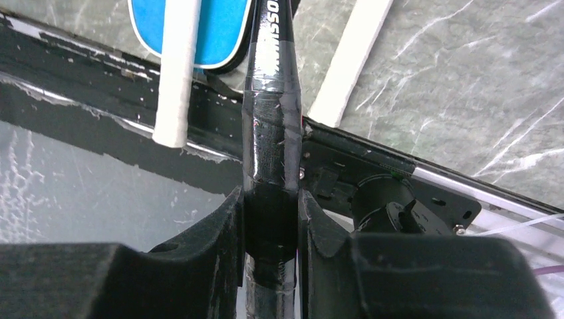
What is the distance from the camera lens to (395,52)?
25.2 centimetres

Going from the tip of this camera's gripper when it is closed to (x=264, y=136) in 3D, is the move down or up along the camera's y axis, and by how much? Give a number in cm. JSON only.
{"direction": "up", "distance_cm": 2.8}

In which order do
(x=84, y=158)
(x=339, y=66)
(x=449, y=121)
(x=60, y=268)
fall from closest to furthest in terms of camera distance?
(x=60, y=268) < (x=339, y=66) < (x=449, y=121) < (x=84, y=158)

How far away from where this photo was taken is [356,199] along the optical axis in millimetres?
283

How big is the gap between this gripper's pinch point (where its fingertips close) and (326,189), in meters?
0.17

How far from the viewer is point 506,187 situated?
0.29 metres

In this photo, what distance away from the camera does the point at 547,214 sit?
0.983 ft

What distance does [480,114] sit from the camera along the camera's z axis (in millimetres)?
266

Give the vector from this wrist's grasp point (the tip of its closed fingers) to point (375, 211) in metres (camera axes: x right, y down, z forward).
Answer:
(0.073, 0.022, 0.071)

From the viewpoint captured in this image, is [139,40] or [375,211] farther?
[139,40]

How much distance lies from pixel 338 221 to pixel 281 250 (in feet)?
0.67

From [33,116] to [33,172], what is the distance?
7.9cm

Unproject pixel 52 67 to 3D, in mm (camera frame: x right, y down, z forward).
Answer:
(-241, -93, 293)

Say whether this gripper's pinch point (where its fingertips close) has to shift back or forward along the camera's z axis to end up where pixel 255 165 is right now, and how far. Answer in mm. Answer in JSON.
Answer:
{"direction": "back", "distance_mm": 24}

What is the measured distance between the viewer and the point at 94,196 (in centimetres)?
35.6

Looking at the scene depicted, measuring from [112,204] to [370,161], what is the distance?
0.31 meters

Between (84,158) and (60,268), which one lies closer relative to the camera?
(60,268)

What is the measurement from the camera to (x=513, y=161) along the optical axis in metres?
0.28

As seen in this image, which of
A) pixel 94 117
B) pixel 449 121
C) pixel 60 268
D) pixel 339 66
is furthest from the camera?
pixel 94 117

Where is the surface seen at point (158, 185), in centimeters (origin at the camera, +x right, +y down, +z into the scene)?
(-15.1, 3.2, 33.7)

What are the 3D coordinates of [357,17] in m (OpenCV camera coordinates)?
(0.055, -0.111, 0.226)

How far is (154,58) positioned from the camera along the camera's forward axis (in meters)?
0.28

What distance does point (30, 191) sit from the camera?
36.4 centimetres

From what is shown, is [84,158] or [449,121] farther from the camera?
[84,158]

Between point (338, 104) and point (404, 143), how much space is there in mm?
85

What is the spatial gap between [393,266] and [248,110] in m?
0.10
